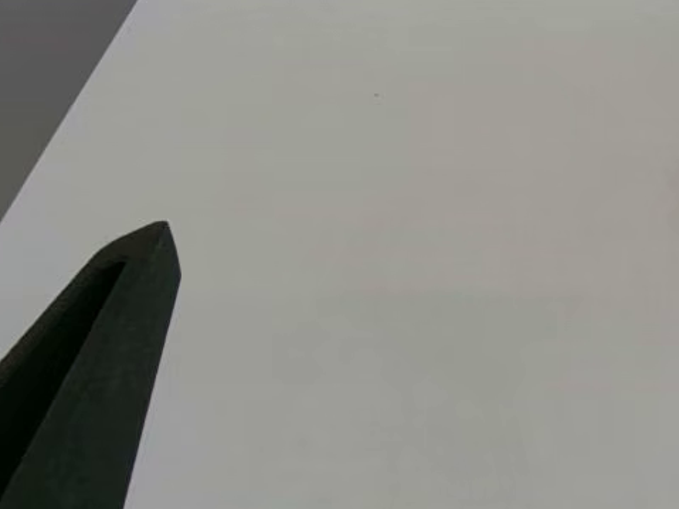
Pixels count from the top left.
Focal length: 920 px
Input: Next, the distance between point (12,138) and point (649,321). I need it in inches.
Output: My estimate is 27.6 inches.
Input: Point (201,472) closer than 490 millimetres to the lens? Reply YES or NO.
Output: YES
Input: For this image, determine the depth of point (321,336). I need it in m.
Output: Maybe 0.387 metres.
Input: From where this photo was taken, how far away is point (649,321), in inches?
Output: The camera is 14.5 inches from point (649,321).
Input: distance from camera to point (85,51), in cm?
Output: It's roughly 82.5 centimetres from the lens.
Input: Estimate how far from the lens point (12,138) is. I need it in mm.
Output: I'd say 906 millimetres.
